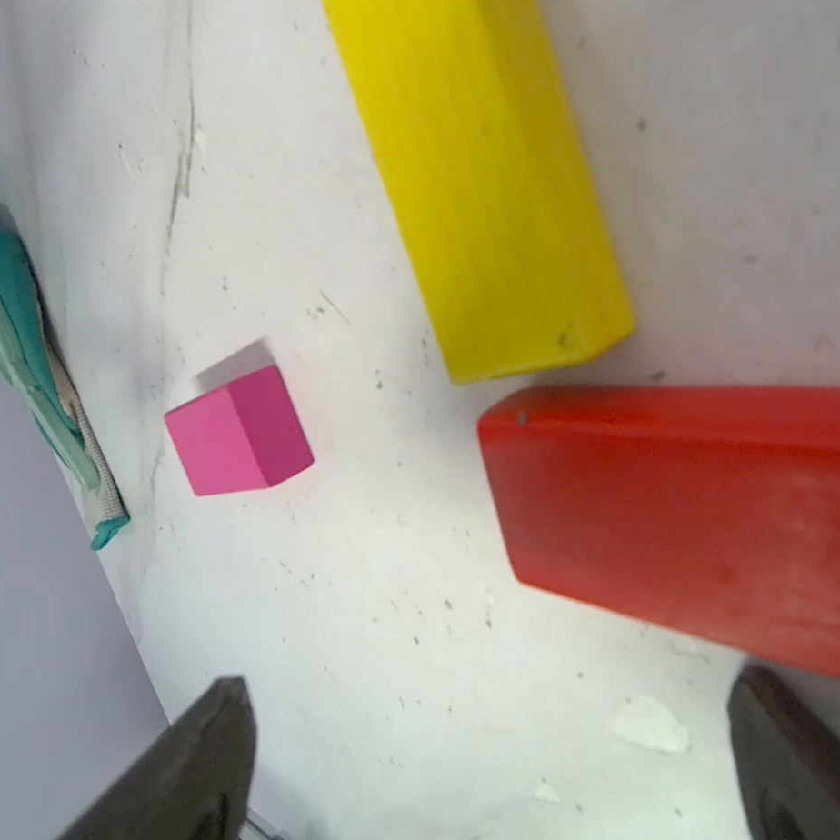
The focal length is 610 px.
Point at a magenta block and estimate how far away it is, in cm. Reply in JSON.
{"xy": [236, 431], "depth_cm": 16.3}
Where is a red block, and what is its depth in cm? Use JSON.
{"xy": [739, 515], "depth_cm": 7.2}
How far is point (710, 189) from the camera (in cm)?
7.7
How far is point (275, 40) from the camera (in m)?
0.13
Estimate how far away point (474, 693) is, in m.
0.15
